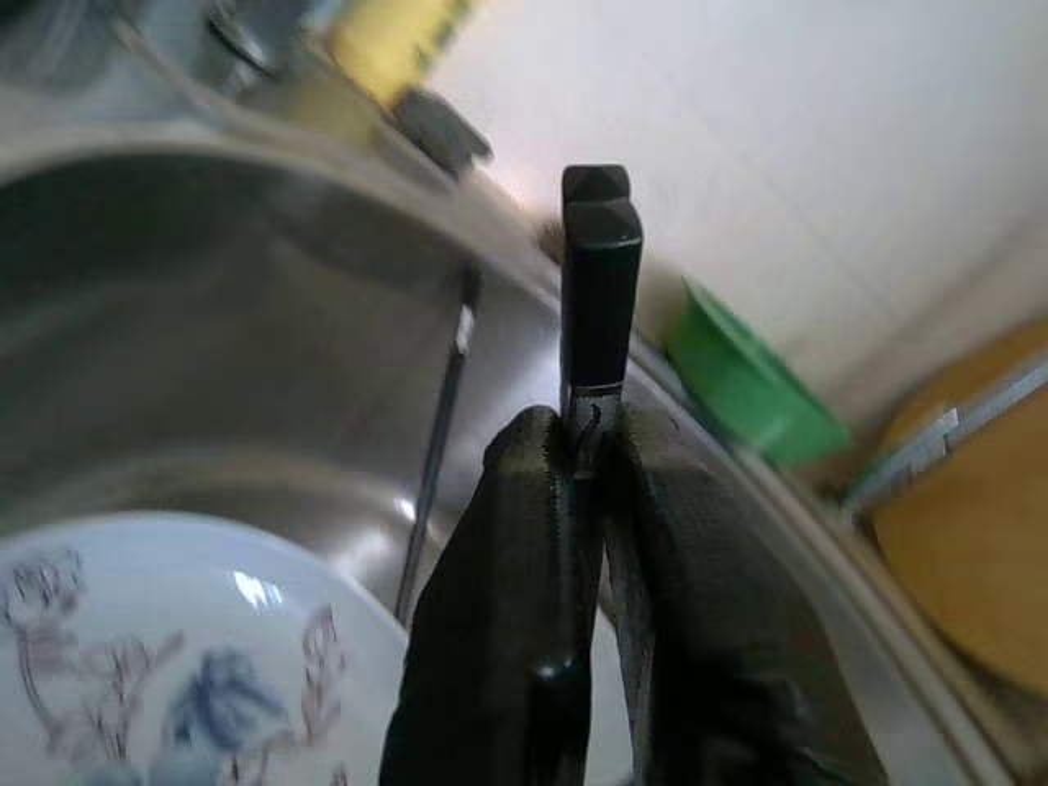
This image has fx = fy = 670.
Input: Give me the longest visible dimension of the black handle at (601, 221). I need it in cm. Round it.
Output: approx. 3 centimetres
